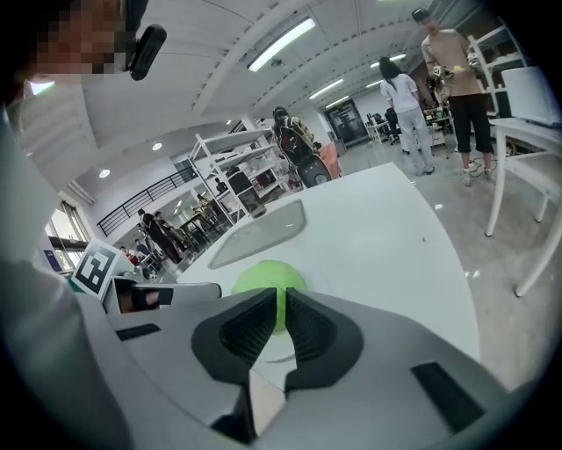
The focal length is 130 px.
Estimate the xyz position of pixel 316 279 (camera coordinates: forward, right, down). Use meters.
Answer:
(0.179, 0.053, 0.084)

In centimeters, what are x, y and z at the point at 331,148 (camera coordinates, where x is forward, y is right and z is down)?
(206.0, 90.5, -128.0)

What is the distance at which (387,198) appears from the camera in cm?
24.1

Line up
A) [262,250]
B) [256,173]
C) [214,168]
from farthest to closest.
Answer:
[256,173] > [214,168] > [262,250]

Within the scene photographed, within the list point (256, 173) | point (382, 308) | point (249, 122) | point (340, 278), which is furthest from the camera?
point (249, 122)

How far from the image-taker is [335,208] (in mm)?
326

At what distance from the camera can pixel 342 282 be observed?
0.154m

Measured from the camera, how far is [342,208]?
1.004ft

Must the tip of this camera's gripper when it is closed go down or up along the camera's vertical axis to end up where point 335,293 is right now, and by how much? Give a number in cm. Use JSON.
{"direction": "down", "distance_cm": 3.6}

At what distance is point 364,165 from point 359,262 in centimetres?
367.9

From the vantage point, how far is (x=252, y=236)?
445mm

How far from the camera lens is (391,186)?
0.265 metres

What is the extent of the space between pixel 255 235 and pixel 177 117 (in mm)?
3098

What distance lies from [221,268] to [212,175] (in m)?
2.315

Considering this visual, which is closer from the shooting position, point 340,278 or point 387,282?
point 387,282

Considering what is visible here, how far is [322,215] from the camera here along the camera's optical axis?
0.329 m

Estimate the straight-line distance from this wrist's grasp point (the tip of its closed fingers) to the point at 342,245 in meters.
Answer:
0.154

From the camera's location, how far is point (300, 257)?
0.239 meters

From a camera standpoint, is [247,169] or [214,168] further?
[247,169]

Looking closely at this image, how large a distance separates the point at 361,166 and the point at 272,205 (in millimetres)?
3324

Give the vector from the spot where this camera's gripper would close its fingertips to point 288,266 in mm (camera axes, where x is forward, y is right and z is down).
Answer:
(53, 18, 3)

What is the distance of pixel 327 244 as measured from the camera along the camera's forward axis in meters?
0.231

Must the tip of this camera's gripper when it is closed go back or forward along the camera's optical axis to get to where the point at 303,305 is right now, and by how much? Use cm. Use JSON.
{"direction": "back", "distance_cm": 2.5}

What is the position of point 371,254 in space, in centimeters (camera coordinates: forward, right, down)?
(16.3, 13.1, 4.6)

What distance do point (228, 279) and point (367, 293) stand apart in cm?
28.8

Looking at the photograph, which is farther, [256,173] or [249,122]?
[249,122]

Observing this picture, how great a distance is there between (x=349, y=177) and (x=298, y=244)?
358 mm
